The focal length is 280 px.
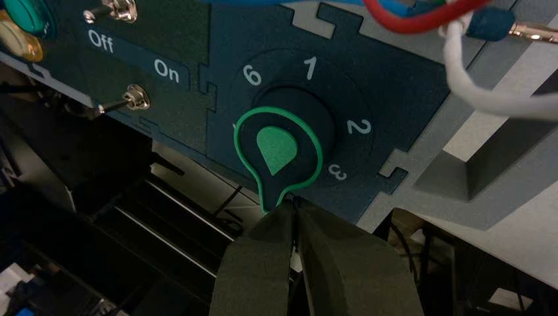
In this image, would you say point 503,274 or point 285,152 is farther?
point 503,274

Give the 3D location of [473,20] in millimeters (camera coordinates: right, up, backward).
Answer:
(53, 37, -75)

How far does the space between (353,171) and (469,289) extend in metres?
0.97

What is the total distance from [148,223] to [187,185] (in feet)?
0.28

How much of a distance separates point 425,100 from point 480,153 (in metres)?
0.05

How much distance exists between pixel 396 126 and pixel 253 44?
0.07m

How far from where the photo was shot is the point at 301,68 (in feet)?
0.38

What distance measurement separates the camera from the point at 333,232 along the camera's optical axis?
94mm

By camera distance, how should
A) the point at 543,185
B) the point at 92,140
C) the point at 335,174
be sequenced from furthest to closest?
1. the point at 92,140
2. the point at 335,174
3. the point at 543,185

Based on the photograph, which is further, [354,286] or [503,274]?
[503,274]

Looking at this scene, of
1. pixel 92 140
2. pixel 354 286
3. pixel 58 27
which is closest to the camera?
pixel 354 286

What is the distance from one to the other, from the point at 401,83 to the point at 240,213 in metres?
0.40

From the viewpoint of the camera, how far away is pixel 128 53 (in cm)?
15.3

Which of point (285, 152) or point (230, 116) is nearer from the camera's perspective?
point (285, 152)

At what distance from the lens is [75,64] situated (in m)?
0.18

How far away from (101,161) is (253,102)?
0.26 m

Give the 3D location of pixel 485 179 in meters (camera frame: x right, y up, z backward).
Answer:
(0.085, -0.009, -0.113)

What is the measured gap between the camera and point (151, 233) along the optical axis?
1.109 feet

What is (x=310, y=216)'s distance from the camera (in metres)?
0.11

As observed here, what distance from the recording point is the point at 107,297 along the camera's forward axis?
30.2cm

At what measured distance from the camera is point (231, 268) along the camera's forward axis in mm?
72

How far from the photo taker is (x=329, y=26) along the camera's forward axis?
0.10 metres

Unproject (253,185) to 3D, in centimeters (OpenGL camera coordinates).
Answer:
(-1.5, -1.8, -17.1)
